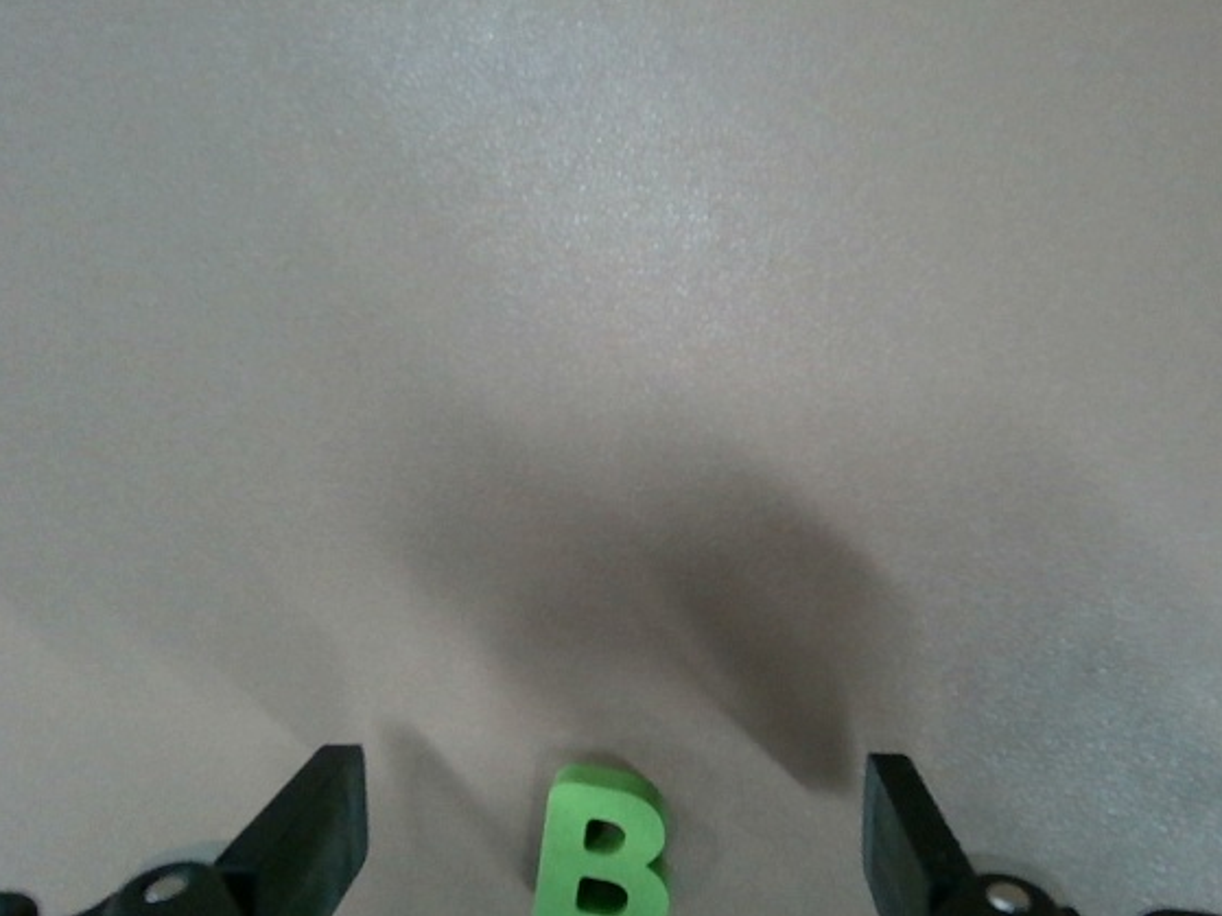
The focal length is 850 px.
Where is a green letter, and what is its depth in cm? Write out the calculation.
Position in the image: (602, 890)
Opposite edges: (542, 850), (661, 863)
Size in the image = √((661 - 542)² + (863 - 850)²) = 120 px
Real size ≈ 2.2 cm
Depth = focal length · real size / size in the image = 850 · 2.2 / 120 = 15.6 cm
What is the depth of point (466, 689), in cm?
16.1
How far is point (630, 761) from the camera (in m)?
0.160
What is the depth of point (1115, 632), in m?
0.151
